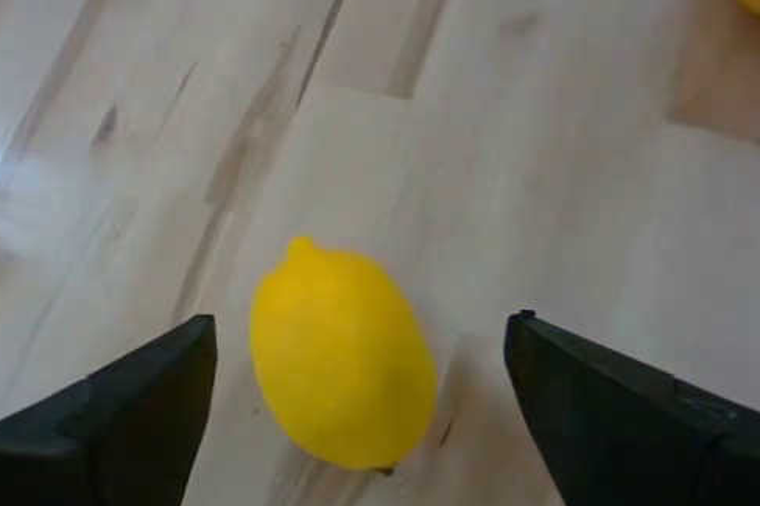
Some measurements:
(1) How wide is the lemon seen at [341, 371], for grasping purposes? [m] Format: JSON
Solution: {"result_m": 0.063}
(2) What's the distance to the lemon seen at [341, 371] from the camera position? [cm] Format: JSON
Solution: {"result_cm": 12.9}
